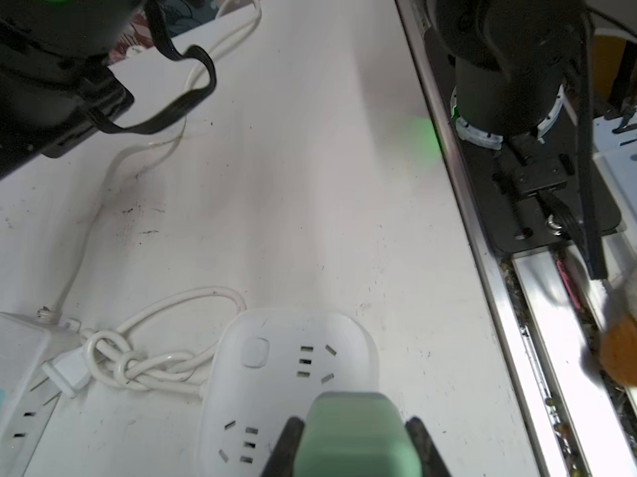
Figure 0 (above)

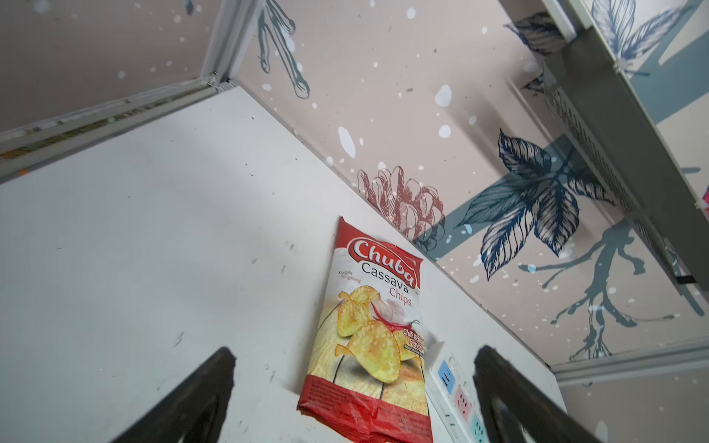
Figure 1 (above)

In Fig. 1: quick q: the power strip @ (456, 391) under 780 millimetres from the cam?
Yes
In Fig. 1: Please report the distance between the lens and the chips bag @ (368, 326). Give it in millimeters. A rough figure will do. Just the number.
324
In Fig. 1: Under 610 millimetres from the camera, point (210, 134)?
Yes
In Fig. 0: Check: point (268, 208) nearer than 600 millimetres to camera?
Yes
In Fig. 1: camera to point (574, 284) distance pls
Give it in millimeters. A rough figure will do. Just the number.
617
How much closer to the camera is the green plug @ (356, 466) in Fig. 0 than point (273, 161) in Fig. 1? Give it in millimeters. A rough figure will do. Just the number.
364
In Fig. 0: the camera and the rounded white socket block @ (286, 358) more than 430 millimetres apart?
No
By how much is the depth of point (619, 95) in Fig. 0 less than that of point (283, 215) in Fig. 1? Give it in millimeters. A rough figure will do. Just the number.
179
